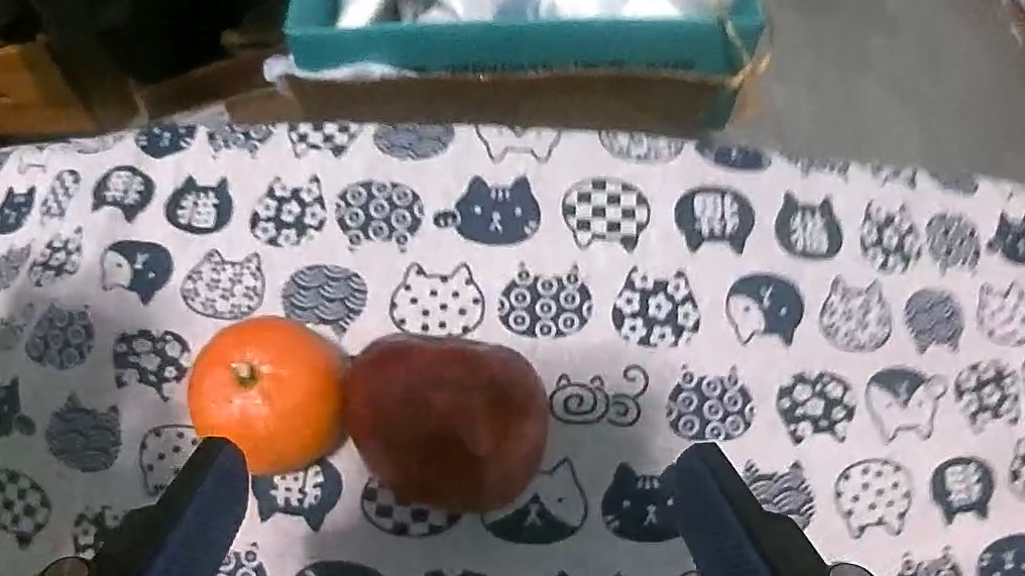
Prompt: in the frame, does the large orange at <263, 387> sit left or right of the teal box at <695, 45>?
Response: Left

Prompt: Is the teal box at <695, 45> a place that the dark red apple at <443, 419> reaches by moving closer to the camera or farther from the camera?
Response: Farther

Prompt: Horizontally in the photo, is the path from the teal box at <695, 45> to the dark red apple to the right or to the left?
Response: Left

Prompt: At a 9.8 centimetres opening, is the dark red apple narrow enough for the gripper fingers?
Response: Yes

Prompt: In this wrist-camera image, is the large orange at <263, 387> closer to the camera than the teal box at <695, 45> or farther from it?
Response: Closer

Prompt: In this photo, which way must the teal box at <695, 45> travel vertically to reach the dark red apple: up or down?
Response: Down

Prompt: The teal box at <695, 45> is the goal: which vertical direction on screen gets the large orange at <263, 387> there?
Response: Up

